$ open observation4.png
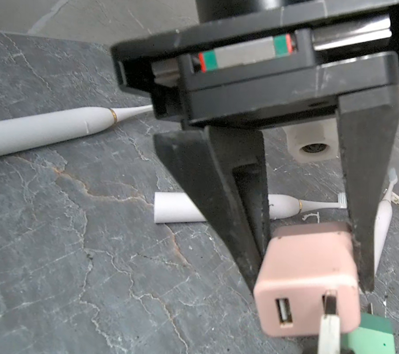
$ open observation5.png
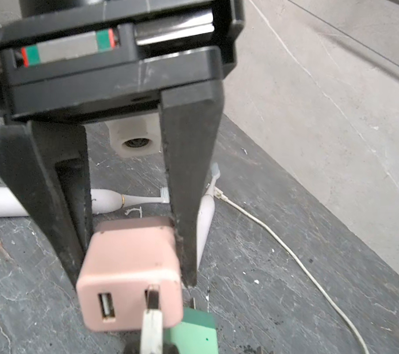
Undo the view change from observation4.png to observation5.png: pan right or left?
Left.
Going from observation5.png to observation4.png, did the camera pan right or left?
Left.
